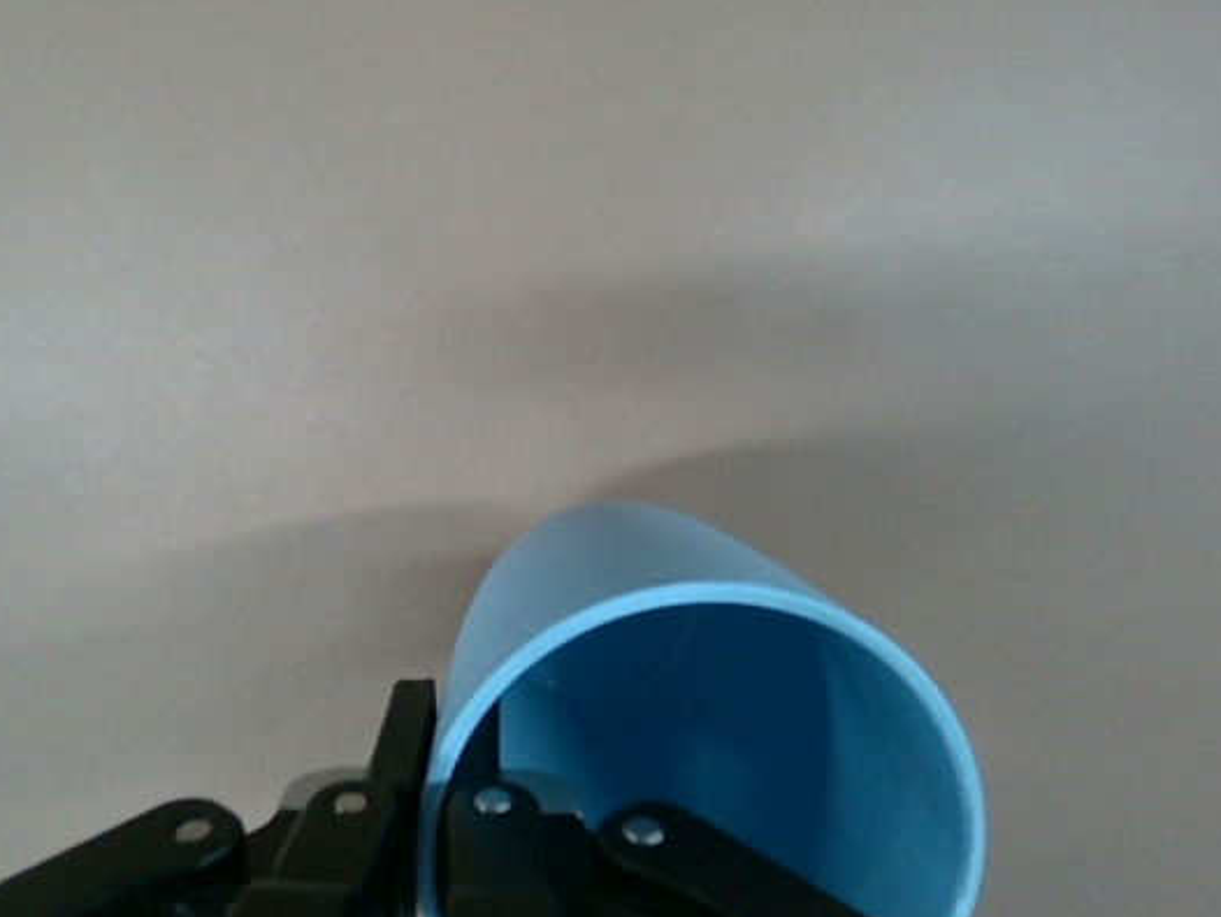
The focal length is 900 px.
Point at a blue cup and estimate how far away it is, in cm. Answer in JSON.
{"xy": [660, 665], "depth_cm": 23.8}
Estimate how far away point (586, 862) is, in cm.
11.3
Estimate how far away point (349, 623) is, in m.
0.255
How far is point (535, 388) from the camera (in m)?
0.251
